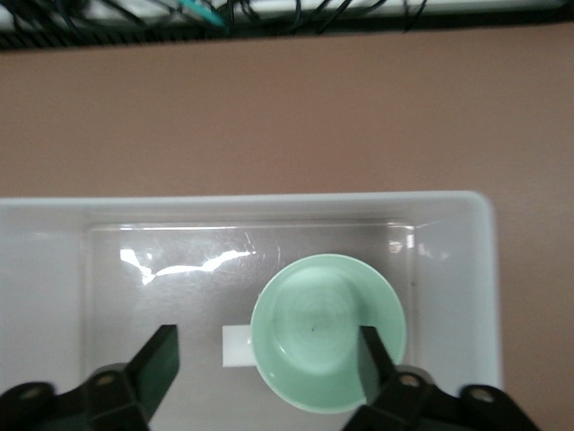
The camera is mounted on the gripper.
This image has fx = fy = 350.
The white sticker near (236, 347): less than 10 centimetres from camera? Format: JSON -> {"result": false}
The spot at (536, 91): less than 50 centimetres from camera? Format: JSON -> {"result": true}
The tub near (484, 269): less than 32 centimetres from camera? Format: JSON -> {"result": true}
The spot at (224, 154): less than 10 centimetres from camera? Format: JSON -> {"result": false}
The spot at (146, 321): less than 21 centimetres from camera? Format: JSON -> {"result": false}
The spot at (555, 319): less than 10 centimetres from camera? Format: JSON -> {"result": false}
